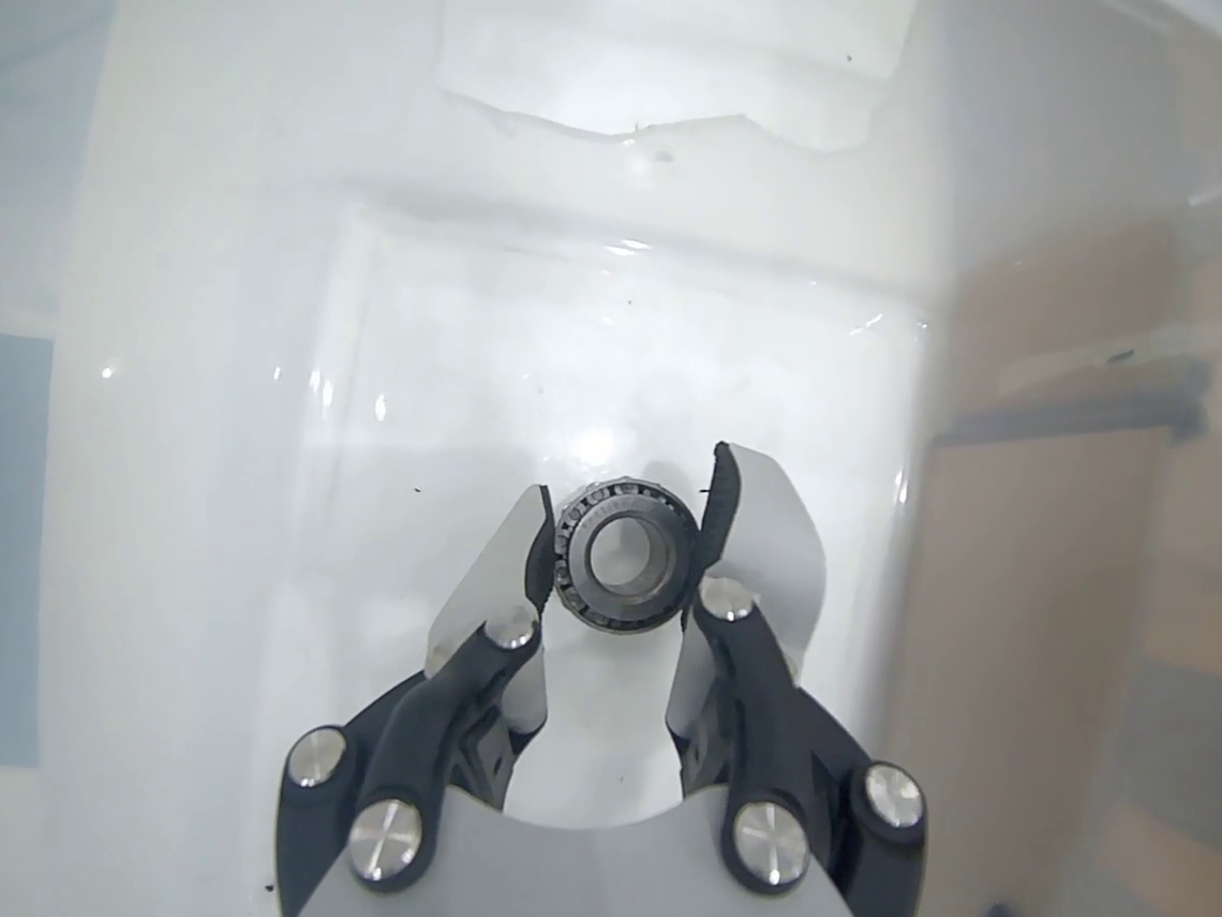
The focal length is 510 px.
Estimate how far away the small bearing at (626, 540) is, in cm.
12.4
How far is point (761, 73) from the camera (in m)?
0.142
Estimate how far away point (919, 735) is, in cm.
13.1
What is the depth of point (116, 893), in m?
0.125
